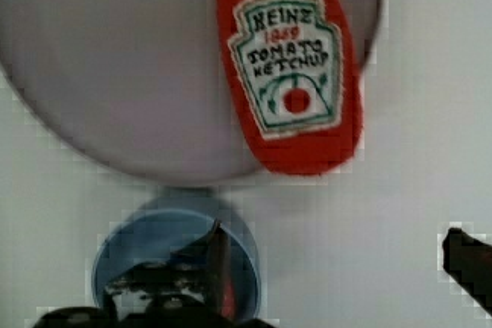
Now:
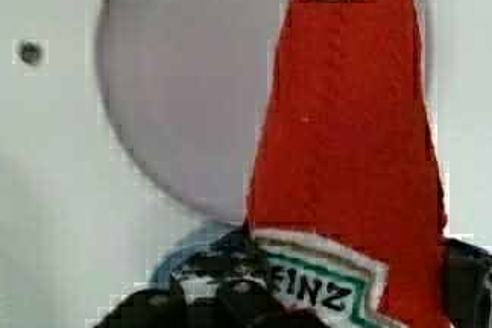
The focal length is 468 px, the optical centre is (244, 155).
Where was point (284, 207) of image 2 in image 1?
moved
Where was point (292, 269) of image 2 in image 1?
moved
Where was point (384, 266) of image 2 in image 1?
moved
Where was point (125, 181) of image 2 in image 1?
hidden
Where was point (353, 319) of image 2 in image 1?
moved
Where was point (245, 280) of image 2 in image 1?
on the gripper
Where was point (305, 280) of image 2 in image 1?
moved
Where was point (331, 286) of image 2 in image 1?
moved
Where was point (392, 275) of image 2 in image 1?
moved
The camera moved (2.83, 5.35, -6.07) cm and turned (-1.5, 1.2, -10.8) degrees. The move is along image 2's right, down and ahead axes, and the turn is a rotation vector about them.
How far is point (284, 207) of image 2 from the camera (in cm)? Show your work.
In image 1: it moved, so can't triangulate
Depth ~ 13.6 cm
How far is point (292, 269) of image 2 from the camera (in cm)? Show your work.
In image 1: it moved, so can't triangulate
Depth ~ 13.1 cm
